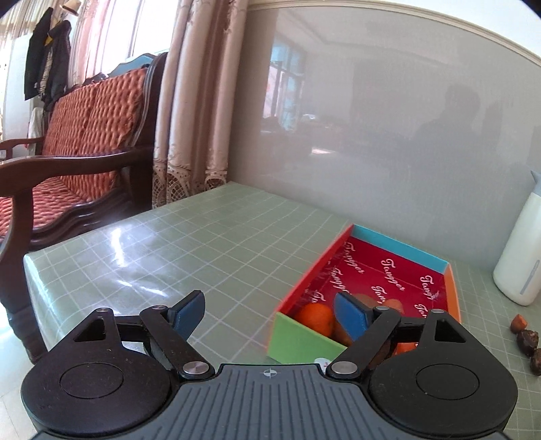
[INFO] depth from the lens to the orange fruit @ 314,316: 208 millimeters.
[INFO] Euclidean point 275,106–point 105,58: 1515 millimeters.
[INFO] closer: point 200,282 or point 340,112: Point 200,282.
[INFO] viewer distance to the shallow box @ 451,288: 246 millimeters.
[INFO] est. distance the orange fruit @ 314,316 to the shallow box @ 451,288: 188 millimeters.
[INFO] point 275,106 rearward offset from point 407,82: 173 millimeters.
